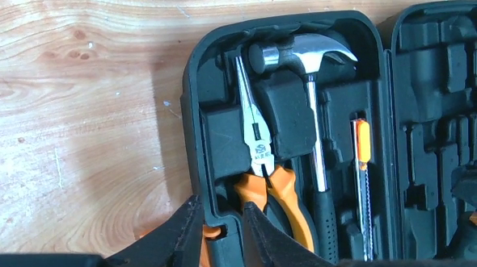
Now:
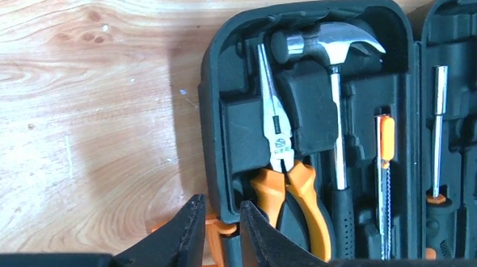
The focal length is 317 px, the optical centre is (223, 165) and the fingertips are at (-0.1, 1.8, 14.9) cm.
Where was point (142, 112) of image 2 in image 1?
[128, 123]
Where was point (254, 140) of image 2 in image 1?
[235, 147]
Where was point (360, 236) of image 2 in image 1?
[343, 236]
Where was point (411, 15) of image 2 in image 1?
[380, 25]
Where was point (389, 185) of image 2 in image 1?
[368, 185]
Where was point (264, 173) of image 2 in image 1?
[246, 178]
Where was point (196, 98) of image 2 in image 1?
[178, 109]
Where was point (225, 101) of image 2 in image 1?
[205, 110]
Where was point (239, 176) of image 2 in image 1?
[223, 181]
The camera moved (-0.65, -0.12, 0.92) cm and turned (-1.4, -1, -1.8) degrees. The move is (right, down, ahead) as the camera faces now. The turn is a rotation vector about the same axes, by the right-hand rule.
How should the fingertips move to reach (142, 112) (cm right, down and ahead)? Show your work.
In image 1: (128, 123)
Lens distortion: small
Without the rotation = (128, 123) rotated by (1.4, 1, 1.8) degrees = (135, 112)
Disparity in x = 135 − 142 = -7 px, too small to triangulate
Depth ≈ 17.5 cm
Right of the camera = (x − centre x) × depth ÷ focal length = (142 − 223) × 17.5 ÷ 317 = -4.5 cm
Down from the camera = (y − centre y) × depth ÷ focal length = (112 − 165) × 17.5 ÷ 317 = -2.9 cm
Offset = (right, down, depth) − fingertips = (-4.5, -2.9, 17.5) − (-0.1, 1.8, 14.9) = (-4.4, -4.7, 2.6) cm
Would closing now pinch that exact spot? no
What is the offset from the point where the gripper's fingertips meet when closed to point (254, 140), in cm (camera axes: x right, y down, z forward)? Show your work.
In image 1: (235, 147)
Lens distortion: small
Without the rotation = (235, 147) rotated by (1.4, 1, 1.8) degrees = (241, 140)
Disparity in x = 241 − 254 = -13 px
Pixels from centre = 241 − 223 = 18 px
Depth = (focal length × move right − pixels from centre × move ahead) ÷ disparity = (317 × (-0.65) − 18 × 0.92) ÷ (-13) = (-206.05 − 16.56) ÷ (-13) = -222.61 ÷ (-13) = 17.1 cm
Right of the camera = (x − centre x) × depth ÷ focal length = (254 − 223) × 17.1 ÷ 317 = 1.7 cm
Down from the camera = (y − centre y) × depth ÷ focal length = (140 − 165) × 17.1 ÷ 317 = -1.3 cm
Offset = (right, down, depth) − fingertips = (1.7, -1.3, 17.1) − (-0.1, 1.8, 14.9) = (1.8, -3.1, 2.2) cm
Would closing now pinch that exact spot? no
